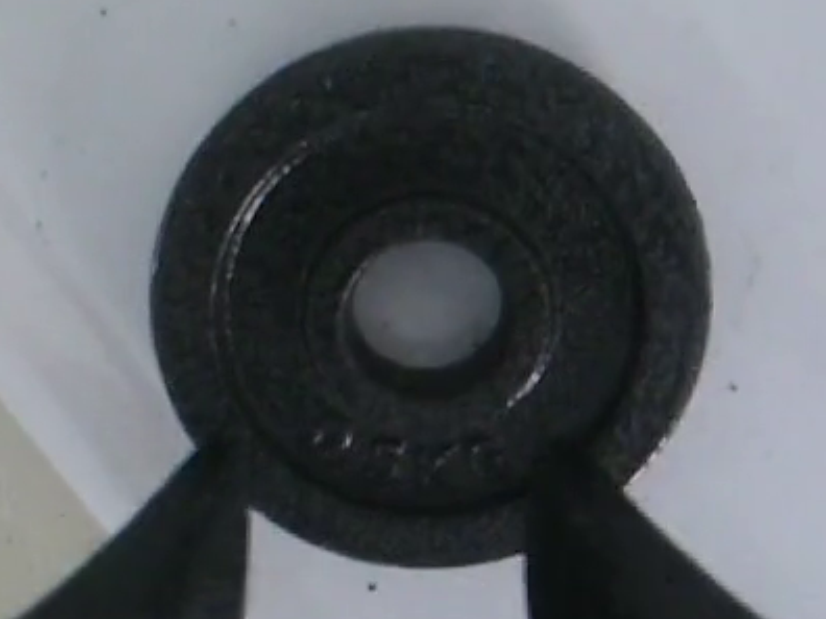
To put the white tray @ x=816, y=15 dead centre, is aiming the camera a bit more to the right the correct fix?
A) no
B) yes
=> B
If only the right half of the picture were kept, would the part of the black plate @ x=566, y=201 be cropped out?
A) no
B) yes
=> A
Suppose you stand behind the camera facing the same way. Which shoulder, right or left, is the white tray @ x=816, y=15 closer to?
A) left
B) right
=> B
